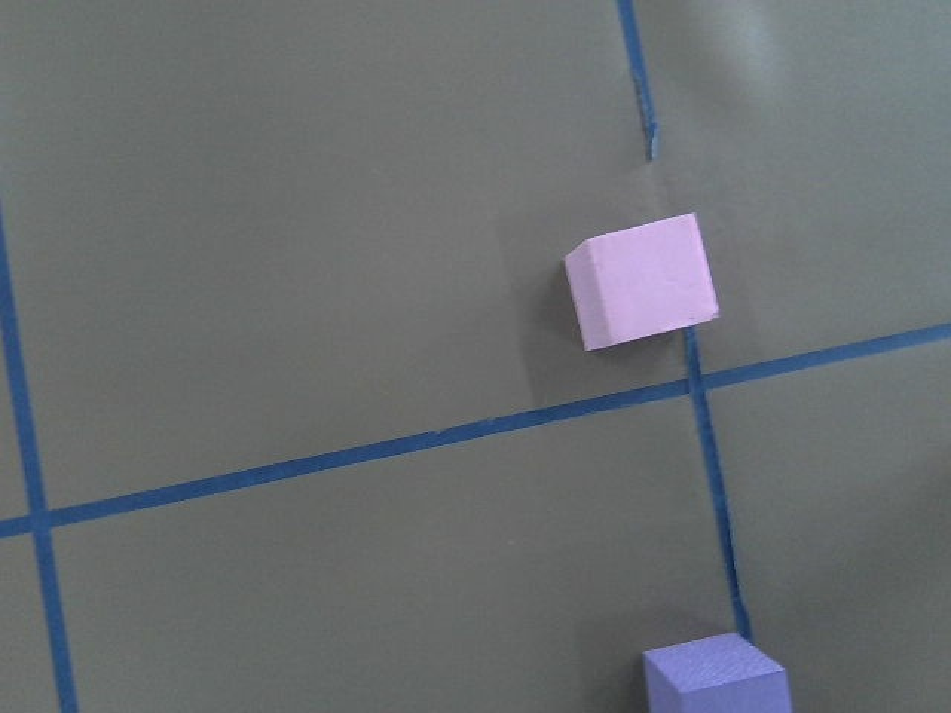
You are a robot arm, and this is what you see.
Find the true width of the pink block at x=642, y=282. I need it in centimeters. Roughly 8.1 cm.
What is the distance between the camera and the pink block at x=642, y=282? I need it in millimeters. I'd say 388 mm.
